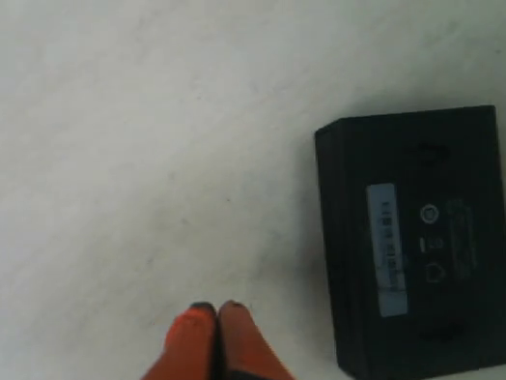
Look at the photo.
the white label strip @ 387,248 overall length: 4 centimeters
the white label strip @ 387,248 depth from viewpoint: 14 centimeters
